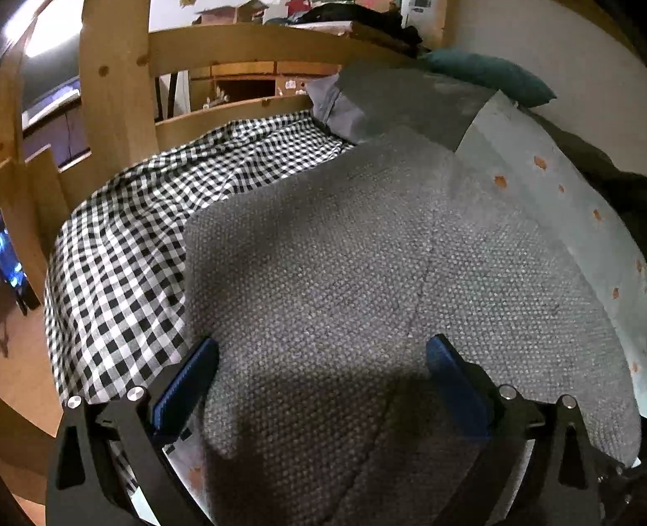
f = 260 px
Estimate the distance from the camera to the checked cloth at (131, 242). roughly 18.2 centimetres
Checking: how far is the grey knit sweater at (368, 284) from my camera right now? roughly 12.4 centimetres
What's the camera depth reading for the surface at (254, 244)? roughly 13.5 centimetres
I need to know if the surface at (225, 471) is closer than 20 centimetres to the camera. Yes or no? yes
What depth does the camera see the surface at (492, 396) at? roughly 6.1 centimetres
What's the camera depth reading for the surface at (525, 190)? roughly 26.7 centimetres
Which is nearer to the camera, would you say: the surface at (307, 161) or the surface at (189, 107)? the surface at (307, 161)
